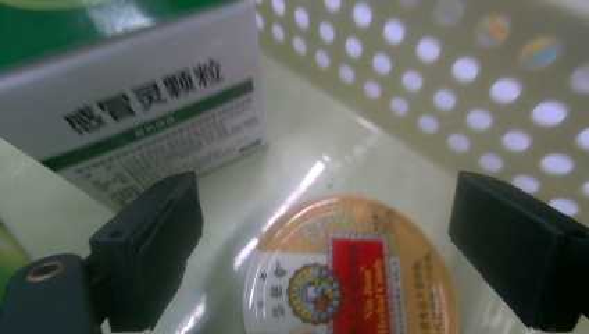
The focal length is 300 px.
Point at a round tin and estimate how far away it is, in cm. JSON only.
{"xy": [349, 274], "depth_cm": 10.0}
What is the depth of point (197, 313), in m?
0.117
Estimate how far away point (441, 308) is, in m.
0.096
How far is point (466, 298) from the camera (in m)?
0.123
